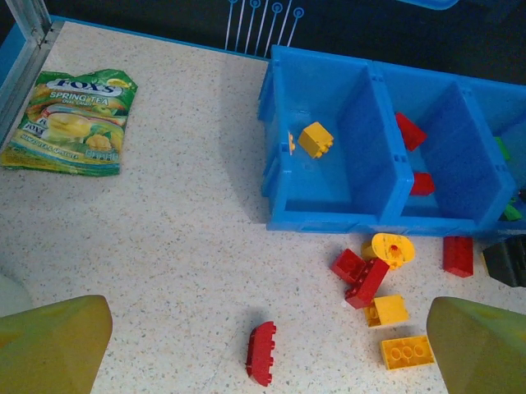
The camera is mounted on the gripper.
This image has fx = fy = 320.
would the gripper's fingertips end up beyond the yellow block at x=316, y=139 after going 200 mm forward?
Answer:
no
Toward the yellow block at x=316, y=139: must the green packet at x=70, y=130 shift left or right in the frame?
Answer:
right
If the robot picked up the blue tray at x=353, y=189 and carried it over to the red lego at x=260, y=361, would it move up or down in the image?
Answer:
down
